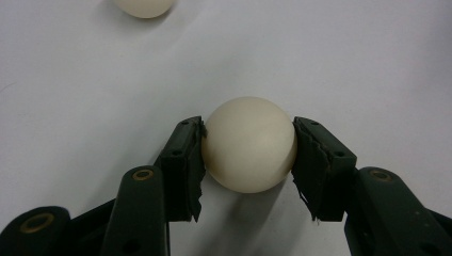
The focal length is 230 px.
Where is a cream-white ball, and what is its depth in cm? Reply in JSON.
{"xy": [248, 144], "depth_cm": 7.2}
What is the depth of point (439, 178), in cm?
11.6
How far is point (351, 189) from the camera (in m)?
0.065
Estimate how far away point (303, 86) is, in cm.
13.1
